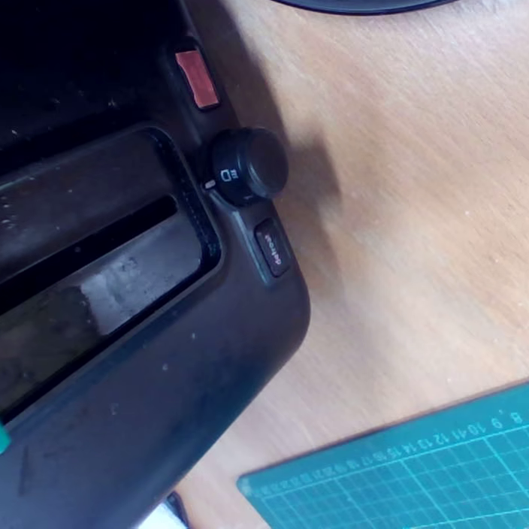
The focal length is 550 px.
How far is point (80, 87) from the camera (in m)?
0.225
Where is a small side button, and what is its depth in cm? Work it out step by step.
Pixel: (272, 244)
Edges: (263, 222), (284, 272)
Span in the image = sqrt((284 - 263)^2 + (272 - 222)^2) = 54 px
True span: about 2.9 cm
Distance from the camera = focal length * true span / span in the image = 550 * 2.9 / 54 = 29.5 cm
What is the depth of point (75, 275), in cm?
21.4
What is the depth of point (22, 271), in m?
0.199
